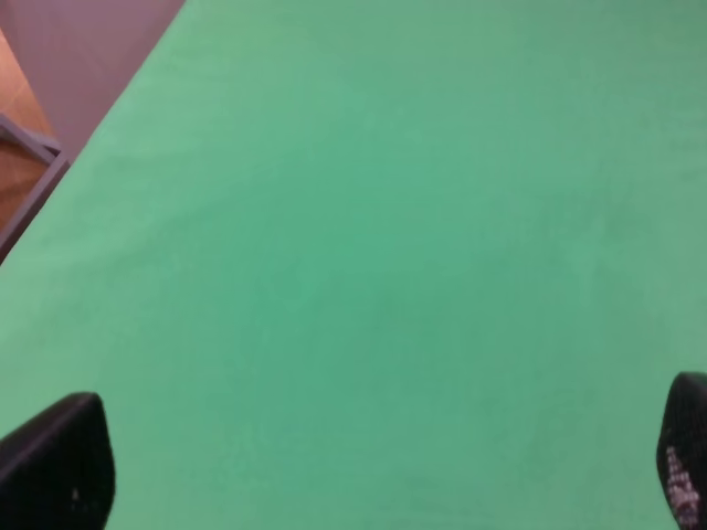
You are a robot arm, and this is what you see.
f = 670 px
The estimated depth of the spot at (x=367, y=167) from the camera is 43.2 centimeters.
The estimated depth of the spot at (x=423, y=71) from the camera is 48.0 centimeters.
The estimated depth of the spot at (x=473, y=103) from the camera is 46.8 centimeters.
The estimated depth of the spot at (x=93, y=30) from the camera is 66.4 centimeters.
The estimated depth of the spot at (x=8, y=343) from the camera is 35.5 centimeters.
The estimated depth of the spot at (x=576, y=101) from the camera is 47.5 centimeters.
